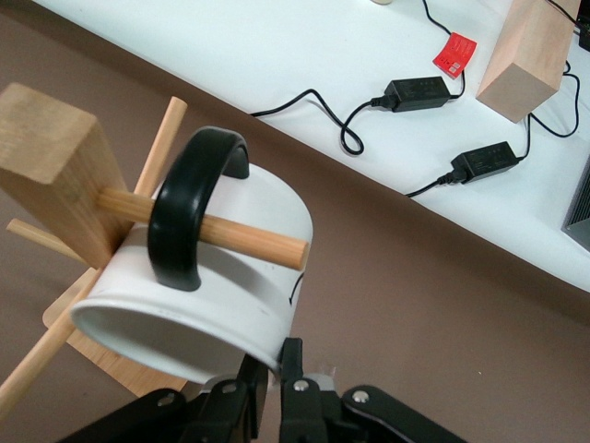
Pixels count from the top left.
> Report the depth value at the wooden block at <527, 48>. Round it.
Approximately 24 inches
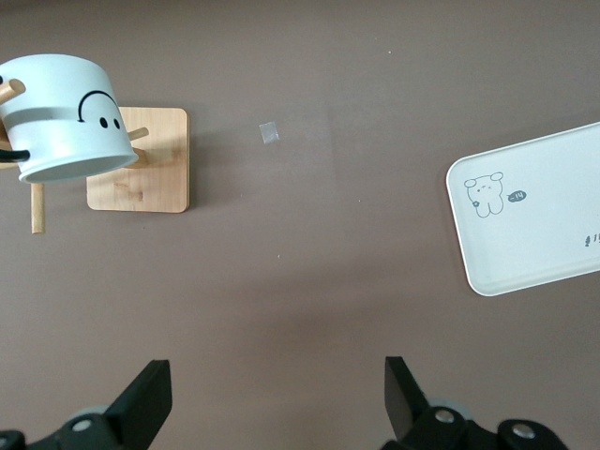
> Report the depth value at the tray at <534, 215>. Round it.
Approximately 22 inches
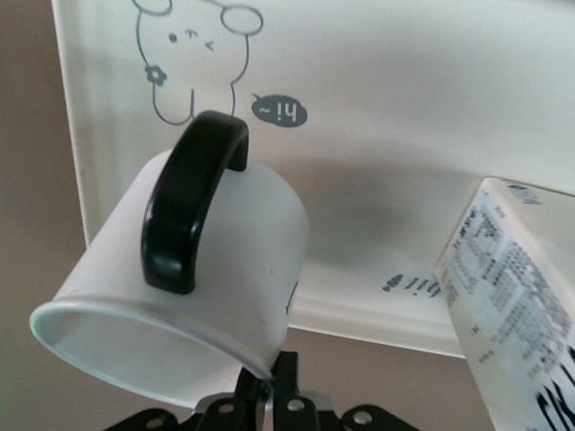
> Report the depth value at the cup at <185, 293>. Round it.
Approximately 5 inches
